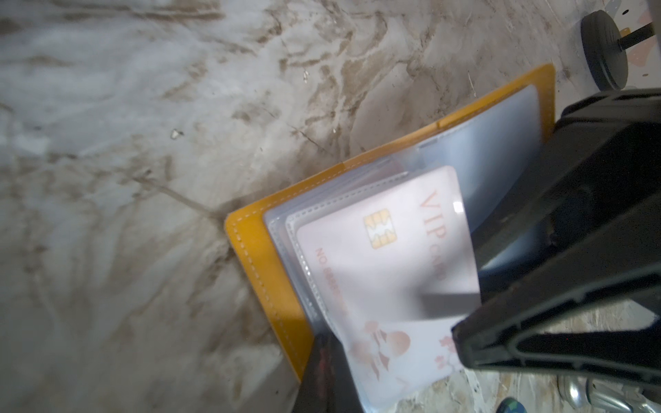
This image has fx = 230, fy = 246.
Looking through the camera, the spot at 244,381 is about 86 millimeters away.
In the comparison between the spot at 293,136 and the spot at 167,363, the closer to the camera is the spot at 167,363.
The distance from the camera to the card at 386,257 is 80 millimeters.
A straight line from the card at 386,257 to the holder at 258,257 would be 47 millimeters long.
